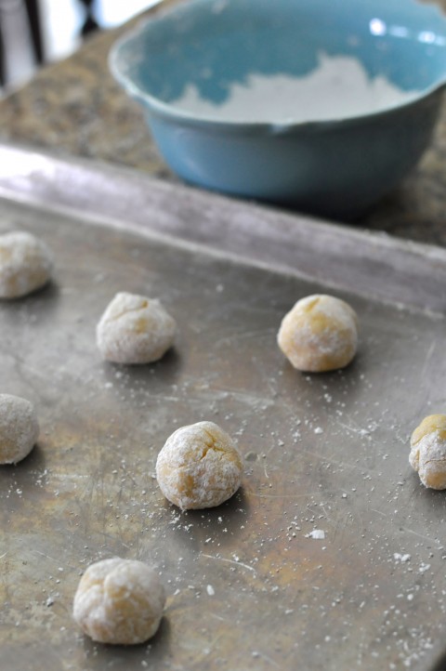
the cookie dough ball at x=119, y=601 real width: 32 millimetres
the cookie dough ball at x=119, y=601 depth from viewpoint: 495 millimetres
